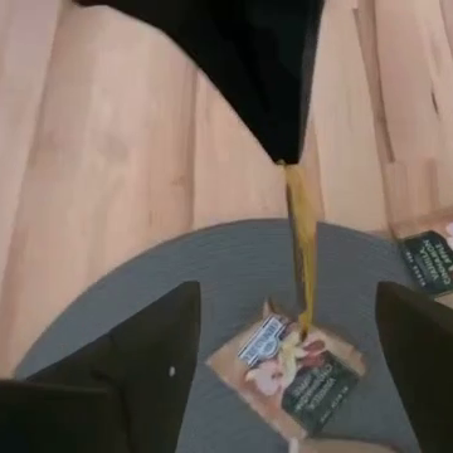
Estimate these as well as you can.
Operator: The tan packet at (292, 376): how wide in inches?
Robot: 2.7 inches
